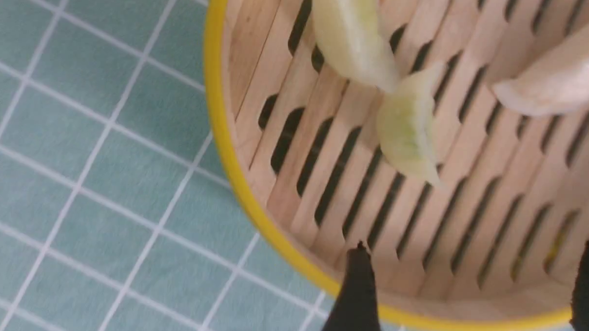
Query: camera to the surface at <438, 54> distance pls
Result: Approximately 7.5 inches.
Query: Would you say the surface at <276, 309> lies more than 5.1 inches from where the camera is? True or false?
Result: True
Query: how far away is the surface at <573, 147> from the surface at <183, 64>
Result: About 7.3 inches, straight-line.
Query: From this vantage point, how far off is the surface at <573, 147>?
Result: Close to 7.7 inches.
Query: What distance is there between the surface at <276, 309> and the surface at <438, 54>?
Result: 5.8 inches or so.
Query: At what distance from the camera does the surface at <183, 64> appear?
Result: The depth is 8.7 inches.
Query: I'm wondering how far the surface at <248, 103> is from the surface at <226, 240>.
Result: I get 3.1 inches.
